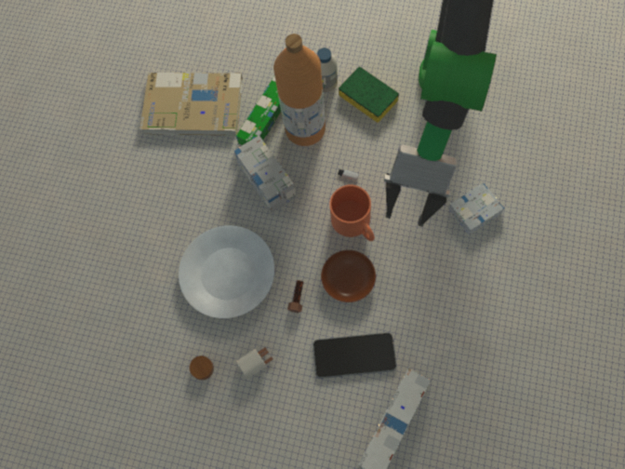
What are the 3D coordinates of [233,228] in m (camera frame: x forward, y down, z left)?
(1.414, -0.012, 0.160)

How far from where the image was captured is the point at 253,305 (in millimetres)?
1355

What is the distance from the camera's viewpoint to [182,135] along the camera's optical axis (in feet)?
4.986

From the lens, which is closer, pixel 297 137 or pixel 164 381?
pixel 164 381

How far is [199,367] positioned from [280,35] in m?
0.771

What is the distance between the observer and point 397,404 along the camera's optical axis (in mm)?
1259

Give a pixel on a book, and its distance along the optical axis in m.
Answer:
(192, 103), 1.520 m

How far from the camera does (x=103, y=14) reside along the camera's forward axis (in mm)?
1646

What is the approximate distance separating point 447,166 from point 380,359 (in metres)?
0.423

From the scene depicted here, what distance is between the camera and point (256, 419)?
130.1 centimetres

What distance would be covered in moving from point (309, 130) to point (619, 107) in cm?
66.0

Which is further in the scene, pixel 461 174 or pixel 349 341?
pixel 461 174

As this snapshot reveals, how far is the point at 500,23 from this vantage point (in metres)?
1.573

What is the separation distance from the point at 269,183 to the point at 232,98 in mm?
253

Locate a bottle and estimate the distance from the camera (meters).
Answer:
(300,92), 1.295 meters

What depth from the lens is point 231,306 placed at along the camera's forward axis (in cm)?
136.8

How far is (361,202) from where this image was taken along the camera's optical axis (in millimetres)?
1426

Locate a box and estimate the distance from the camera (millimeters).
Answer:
(265, 174), 1394 millimeters

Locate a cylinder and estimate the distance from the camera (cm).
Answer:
[201, 368], 132.0 cm

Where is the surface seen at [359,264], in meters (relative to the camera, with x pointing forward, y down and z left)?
(1.387, 0.060, -0.093)
